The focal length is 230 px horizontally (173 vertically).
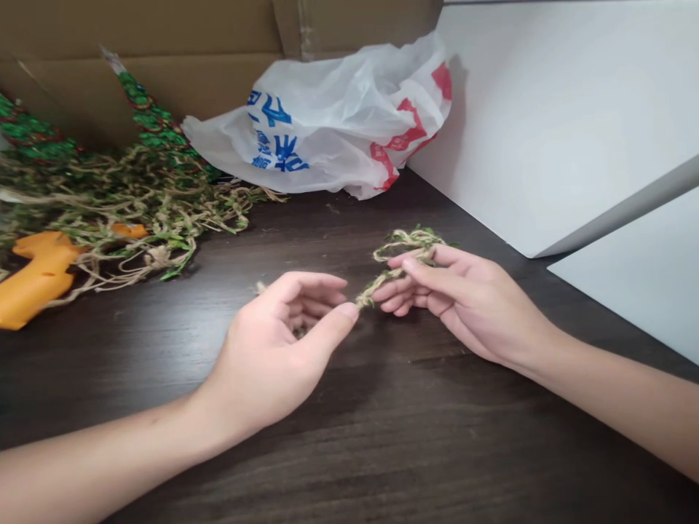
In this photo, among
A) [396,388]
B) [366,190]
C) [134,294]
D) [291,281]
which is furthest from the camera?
[366,190]

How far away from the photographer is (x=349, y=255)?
0.927 ft

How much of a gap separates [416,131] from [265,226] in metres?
0.233

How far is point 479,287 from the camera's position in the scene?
6.31 inches

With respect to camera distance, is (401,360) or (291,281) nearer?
(291,281)

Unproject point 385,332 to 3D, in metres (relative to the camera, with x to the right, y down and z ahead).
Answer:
(0.032, 0.086, 0.217)

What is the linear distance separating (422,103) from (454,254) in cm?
23.3

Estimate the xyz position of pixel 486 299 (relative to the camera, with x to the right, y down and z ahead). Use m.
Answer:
(0.086, 0.031, 0.155)

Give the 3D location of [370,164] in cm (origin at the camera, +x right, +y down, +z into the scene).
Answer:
(2.6, -17.0, 31.1)

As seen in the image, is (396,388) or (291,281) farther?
(396,388)

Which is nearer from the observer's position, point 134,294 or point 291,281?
point 291,281

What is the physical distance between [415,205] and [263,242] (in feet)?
0.792

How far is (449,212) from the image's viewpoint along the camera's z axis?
1.175 ft

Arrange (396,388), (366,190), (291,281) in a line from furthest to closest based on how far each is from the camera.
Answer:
(366,190) → (396,388) → (291,281)

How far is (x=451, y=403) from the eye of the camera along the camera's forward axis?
0.181m

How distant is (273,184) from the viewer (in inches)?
13.09

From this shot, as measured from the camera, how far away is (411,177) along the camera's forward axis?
0.429m

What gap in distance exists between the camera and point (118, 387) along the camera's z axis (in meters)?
0.174

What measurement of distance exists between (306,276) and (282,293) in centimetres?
2.6

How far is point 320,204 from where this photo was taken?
0.356m

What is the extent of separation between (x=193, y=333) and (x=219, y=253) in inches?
4.94

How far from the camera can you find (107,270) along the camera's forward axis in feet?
0.821

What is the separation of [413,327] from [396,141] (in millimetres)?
280
